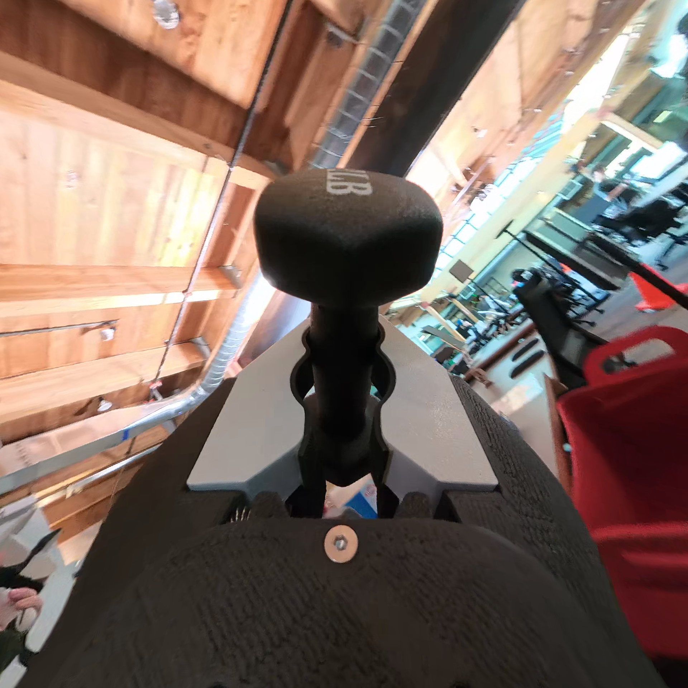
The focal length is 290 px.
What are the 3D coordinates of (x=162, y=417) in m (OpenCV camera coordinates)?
(-2.148, 0.874, 3.410)

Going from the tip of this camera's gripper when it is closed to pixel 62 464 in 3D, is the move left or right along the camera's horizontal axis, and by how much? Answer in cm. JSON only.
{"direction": "left", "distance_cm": 266.0}

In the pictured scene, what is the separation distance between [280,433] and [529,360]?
62.39 inches

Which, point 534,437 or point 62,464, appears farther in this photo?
point 62,464

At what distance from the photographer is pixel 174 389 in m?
4.679

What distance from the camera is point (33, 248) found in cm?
204.8

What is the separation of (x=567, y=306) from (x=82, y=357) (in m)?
6.409

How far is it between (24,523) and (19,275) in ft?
8.090

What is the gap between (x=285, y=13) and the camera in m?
1.557

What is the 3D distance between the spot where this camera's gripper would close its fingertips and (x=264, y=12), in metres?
2.888

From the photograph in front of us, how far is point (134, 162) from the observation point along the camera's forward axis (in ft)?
6.791

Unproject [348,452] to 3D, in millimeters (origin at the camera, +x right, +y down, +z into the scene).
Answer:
(2, 50, 133)

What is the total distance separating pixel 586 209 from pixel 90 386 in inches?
278.17

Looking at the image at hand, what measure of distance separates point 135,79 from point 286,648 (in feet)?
8.876

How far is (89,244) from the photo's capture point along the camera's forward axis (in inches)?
89.33

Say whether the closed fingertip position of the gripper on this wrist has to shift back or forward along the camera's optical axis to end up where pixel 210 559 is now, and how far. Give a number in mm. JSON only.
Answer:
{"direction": "back", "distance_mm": 105}

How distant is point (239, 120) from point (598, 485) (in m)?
3.032

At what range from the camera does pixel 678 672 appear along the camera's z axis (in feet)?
0.926

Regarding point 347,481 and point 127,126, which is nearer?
point 347,481

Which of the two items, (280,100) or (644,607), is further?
(280,100)

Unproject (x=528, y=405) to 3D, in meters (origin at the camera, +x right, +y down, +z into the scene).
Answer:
(0.523, 0.176, 0.821)

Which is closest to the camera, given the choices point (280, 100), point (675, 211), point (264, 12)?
point (264, 12)

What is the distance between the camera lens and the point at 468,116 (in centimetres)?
455.7

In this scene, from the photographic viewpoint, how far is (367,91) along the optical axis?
1.957 metres

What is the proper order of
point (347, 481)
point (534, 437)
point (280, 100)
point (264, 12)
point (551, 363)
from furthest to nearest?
point (280, 100) > point (264, 12) > point (551, 363) > point (534, 437) > point (347, 481)

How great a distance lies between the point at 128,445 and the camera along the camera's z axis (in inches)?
167.48

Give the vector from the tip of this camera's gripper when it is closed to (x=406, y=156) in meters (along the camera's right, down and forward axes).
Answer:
(0.515, -1.542, 2.236)
